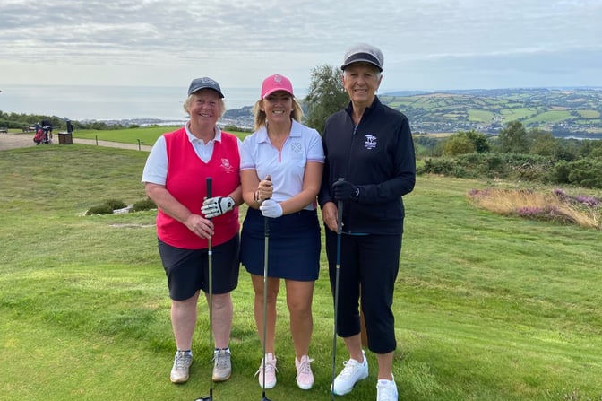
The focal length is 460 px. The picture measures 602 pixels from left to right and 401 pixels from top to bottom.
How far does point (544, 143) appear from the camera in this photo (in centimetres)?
4924

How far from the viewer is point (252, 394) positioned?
360 centimetres

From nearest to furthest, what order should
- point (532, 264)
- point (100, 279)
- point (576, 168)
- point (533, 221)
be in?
point (100, 279) < point (532, 264) < point (533, 221) < point (576, 168)

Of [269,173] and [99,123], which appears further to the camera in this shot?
[99,123]

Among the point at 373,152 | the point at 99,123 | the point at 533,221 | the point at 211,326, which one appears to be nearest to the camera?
the point at 373,152

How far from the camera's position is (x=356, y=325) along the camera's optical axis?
3.77 meters

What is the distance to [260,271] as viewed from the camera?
3.67 meters

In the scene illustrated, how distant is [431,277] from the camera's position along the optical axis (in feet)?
29.0

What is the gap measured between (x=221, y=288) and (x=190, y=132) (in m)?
1.31

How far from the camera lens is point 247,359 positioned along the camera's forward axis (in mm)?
4019

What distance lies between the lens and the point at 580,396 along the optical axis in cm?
350

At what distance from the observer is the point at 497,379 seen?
370 cm

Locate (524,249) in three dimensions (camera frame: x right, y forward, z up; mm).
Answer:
(5280, 10897, -1164)

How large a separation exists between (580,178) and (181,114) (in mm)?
31982

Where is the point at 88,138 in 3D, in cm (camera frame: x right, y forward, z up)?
(-1893, 4111, 550)

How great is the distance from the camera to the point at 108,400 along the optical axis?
343 centimetres

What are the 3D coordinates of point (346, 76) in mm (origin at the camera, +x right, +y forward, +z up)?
(332, 3399, 908)

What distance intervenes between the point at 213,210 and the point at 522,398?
274 cm

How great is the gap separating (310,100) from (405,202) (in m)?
25.1

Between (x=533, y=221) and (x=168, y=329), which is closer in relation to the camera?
(x=168, y=329)

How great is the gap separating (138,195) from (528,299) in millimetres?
17847

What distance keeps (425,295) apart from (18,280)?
6.34m

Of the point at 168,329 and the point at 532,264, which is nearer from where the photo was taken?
the point at 168,329
